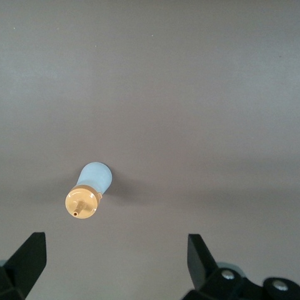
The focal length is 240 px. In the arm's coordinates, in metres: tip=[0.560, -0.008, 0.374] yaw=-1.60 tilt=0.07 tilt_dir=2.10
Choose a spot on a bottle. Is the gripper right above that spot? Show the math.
Bottle: at (90, 190)
Spot straight below the gripper: (137, 152)
Offset right in the picture ≈ -0.073 m
Offset up in the picture ≈ -0.038 m
Picture right, in the arm's axes = (cos(yaw), sin(yaw)) = (cos(-1.60), sin(-1.60)) = (-0.029, -1.000)
Picture up, in the arm's axes = (-sin(yaw), cos(yaw)) = (1.000, -0.029)
Move = offset right * picture right + offset up * picture up = -0.073 * (-0.029, -1.000) + (-0.038) * (1.000, -0.029) = (-0.036, 0.074) m
New position = tip + move = (0.560, -0.008) + (-0.036, 0.074) = (0.524, 0.066) m
Distance to move = sqrt((-0.036)^2 + 0.074^2) = 0.082 m
Lined up (within 0.02 m)? 0.082 >= 0.02, so no
